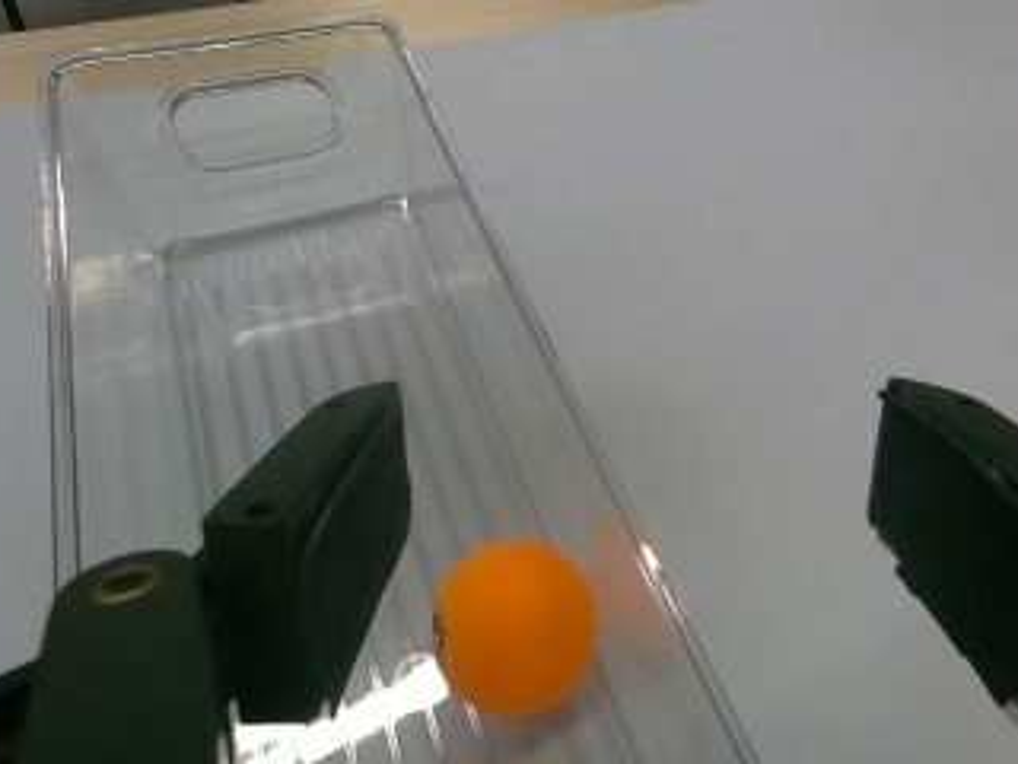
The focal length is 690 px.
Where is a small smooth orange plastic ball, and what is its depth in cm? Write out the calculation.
Position in the image: (513, 609)
Endpoints: (434, 628), (596, 628)
Size in the image = 596 - 434 = 162 px
True size: about 3.8 cm
Distance from the camera = focal length * true size / size in the image = 690 * 3.8 / 162 = 16.2 cm
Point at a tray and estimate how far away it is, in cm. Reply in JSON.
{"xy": [278, 272], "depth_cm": 25.1}
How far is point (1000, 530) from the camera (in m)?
0.073
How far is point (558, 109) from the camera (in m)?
0.316
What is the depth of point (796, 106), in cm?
33.3
